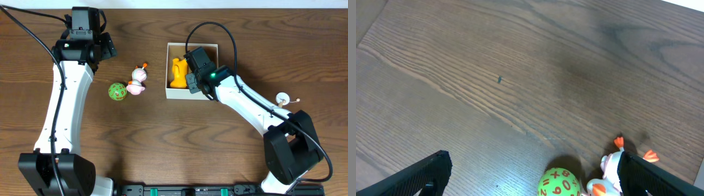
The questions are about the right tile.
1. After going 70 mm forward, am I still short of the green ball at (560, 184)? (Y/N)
Y
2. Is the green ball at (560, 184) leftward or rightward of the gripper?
Right
